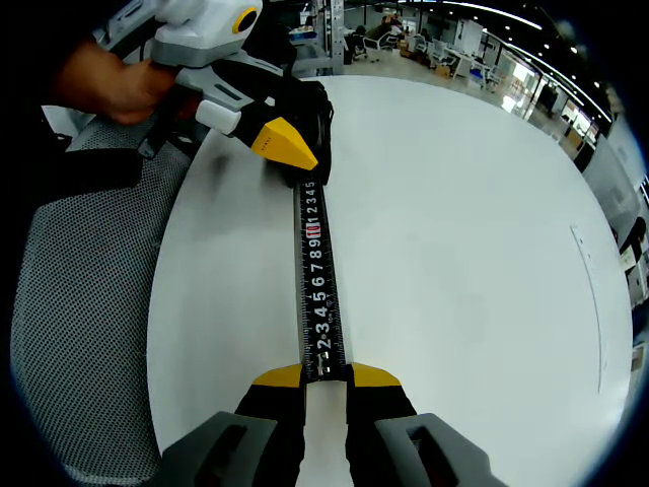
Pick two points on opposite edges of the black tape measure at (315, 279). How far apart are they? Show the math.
Physical span ≈ 2.1 cm
Endpoints: (301, 281), (335, 278)
Span in pixels = sqrt((335 - 301)^2 + (281 - 278)^2) = 34 px
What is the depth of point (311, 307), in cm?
12.0
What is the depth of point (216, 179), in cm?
20.8
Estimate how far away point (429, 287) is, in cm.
14.7
